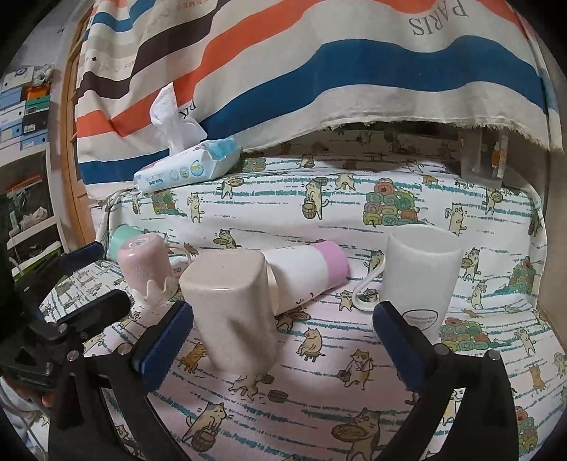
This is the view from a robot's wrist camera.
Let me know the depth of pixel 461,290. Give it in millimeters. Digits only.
245
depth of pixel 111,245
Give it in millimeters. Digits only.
364
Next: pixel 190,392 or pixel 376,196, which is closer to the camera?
pixel 190,392
